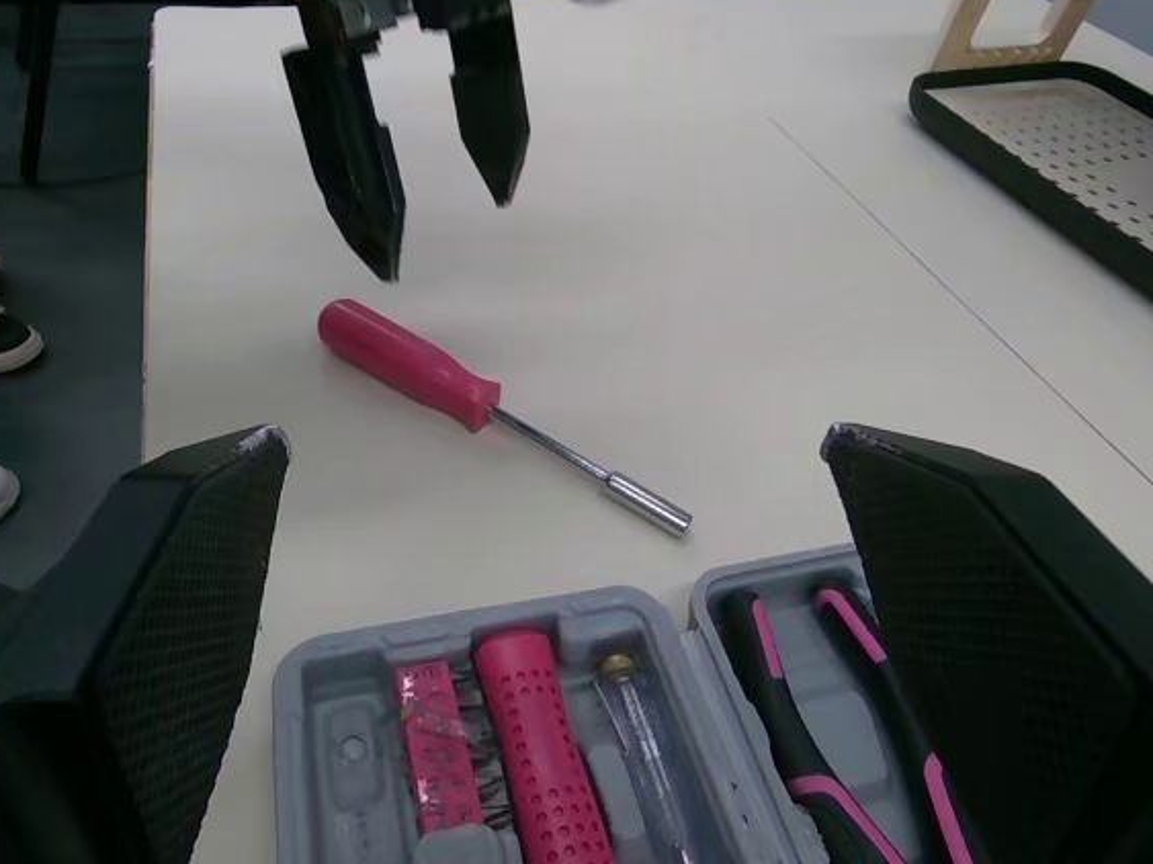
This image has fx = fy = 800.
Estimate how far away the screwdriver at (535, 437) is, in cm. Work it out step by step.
Actual span ≈ 17.1 cm
Edges: (322, 314), (687, 525)
Span in pixels = √((687 − 322)² + (525 − 314)²) = 422 px
Depth = focal length × actual span / span in pixels = 800 × 17.1 / 422 = 32.4 cm
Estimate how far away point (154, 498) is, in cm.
7.2
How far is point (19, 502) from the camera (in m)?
1.055
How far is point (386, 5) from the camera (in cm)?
24.7
